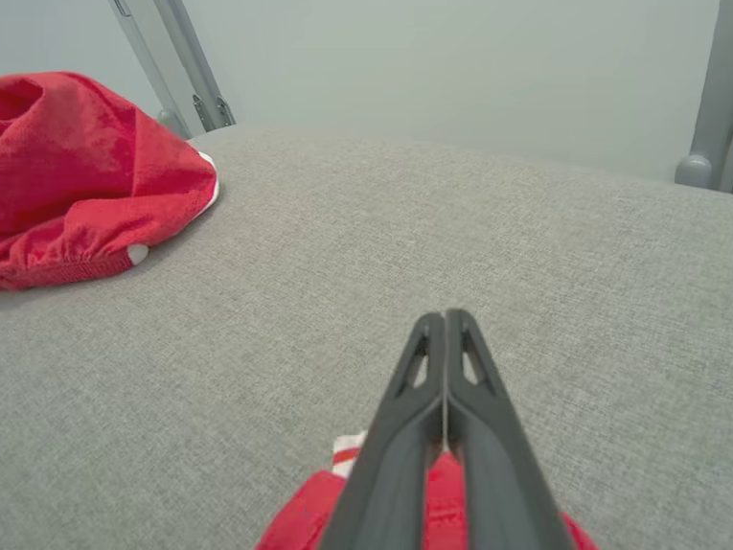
**Question:** How far does the surface at [530, 414] lie from the point of view of this shot? Measure in millimetres. Reply in plain English.
**Answer:** 178 mm, roughly.

**Question:** How far away from the viewer does the surface at [643, 402] sit? Measure in millimetres. Reply in plain English.
**Answer:** Roughly 169 mm from the viewpoint.

**Question:** From where this photo was taken, how far away is the surface at [198, 438]? Measure in millimetres. Reply in plain English.
**Answer:** About 214 mm.

**Question:** Can you tell if the surface at [181, 77] is more than 2500 mm away from the camera?
**Answer:** no

**Question:** Checking: how far is the surface at [596, 142] from my camera right now? Measure in millimetres. Reply in plain English.
**Answer:** The surface at [596, 142] sits about 613 mm away.

**Question:** Does the camera see the surface at [203, 489] from a shorter distance than the surface at [62, 406]?
**Answer:** yes

**Question:** Any idea how far the surface at [62, 406] is from the surface at [596, 142]? Measure in millimetres. Reply in plain English.
**Answer:** I'd say 638 mm.

